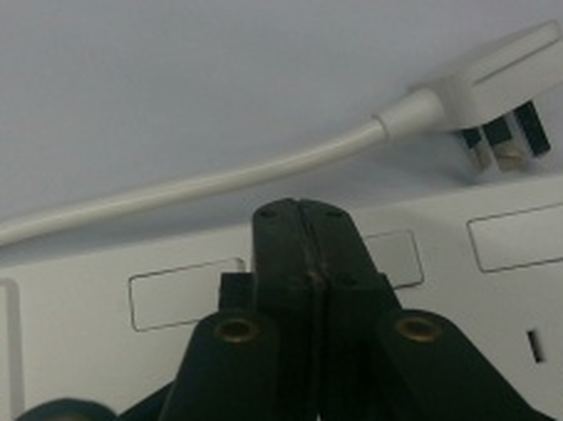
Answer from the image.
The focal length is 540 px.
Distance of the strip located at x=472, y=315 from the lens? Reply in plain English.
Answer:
Relative to the camera, the strip located at x=472, y=315 sits at a depth of 0.133 meters.
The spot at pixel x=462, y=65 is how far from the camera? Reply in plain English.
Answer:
From the look of it, the spot at pixel x=462, y=65 is 0.141 meters from the camera.
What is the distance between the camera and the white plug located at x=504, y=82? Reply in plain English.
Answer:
The camera's distance to the white plug located at x=504, y=82 comes out to 0.141 meters.
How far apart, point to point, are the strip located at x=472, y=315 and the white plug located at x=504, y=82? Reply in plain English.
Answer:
The straight-line distance between the strip located at x=472, y=315 and the white plug located at x=504, y=82 is 0.060 meters.
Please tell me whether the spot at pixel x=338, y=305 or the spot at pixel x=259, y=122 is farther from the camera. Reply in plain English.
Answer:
From the camera's viewpoint, the farther of the spot at pixel x=338, y=305 and the spot at pixel x=259, y=122 is the spot at pixel x=259, y=122.
